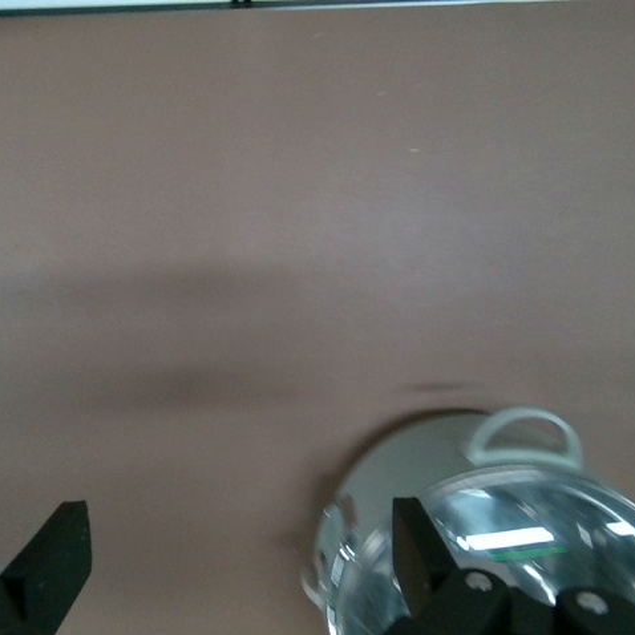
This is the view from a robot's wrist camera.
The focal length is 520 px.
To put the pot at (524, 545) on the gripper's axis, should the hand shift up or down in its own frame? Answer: Down.
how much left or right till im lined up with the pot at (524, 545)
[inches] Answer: 8.5 in right.
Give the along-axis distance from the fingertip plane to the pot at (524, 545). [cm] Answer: 23.2 cm.
